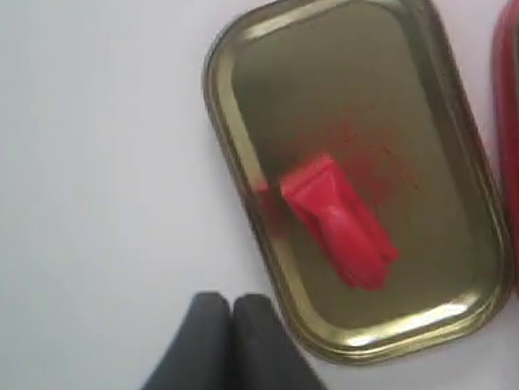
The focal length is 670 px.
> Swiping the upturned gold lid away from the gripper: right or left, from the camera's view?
Right
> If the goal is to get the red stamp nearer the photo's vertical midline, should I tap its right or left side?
Right
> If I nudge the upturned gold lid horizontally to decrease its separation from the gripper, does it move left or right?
Left
